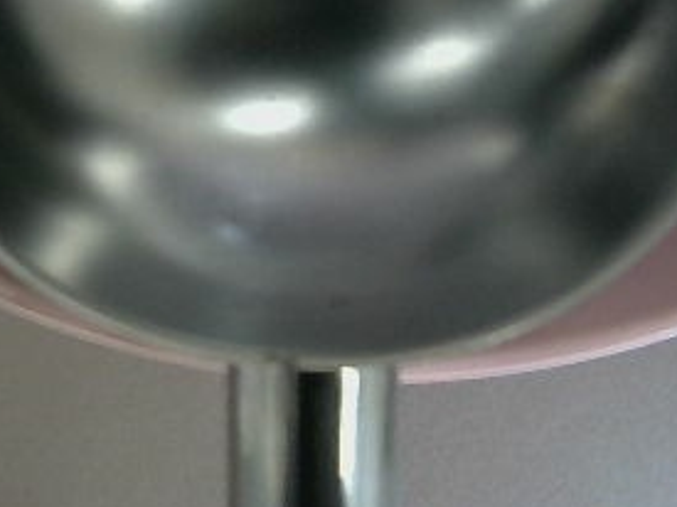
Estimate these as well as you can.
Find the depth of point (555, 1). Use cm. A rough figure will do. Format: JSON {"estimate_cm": 11}
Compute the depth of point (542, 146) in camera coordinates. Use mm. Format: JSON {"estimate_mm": 118}
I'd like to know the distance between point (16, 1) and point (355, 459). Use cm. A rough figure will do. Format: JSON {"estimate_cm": 6}
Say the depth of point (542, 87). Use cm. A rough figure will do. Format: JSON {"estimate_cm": 12}
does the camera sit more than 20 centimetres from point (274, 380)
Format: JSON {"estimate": false}
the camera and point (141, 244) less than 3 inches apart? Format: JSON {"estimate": false}
